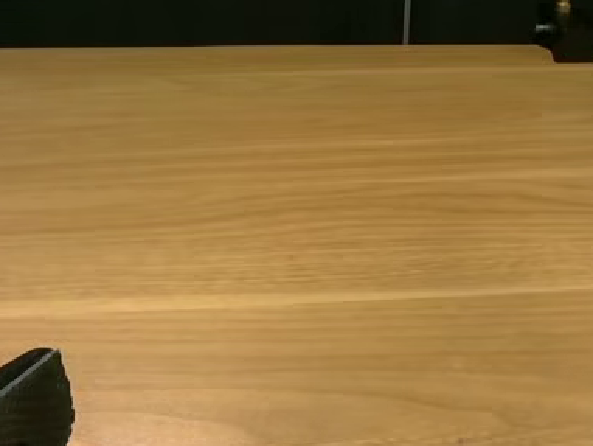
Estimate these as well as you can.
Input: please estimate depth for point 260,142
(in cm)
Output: 44.3 centimeters
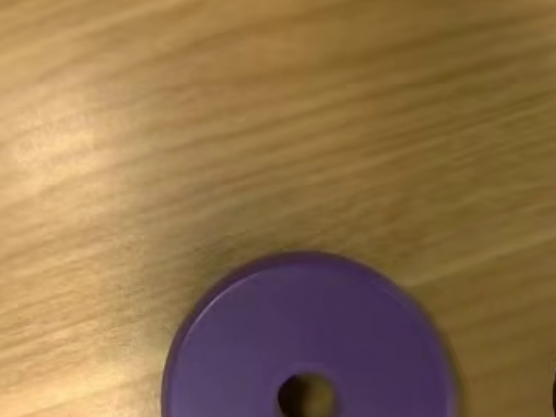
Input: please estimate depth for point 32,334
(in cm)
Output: 18.2 centimeters
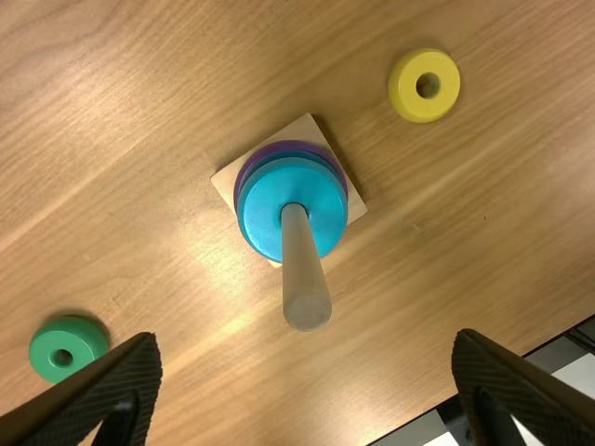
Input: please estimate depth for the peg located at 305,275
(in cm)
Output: 12.3 centimeters
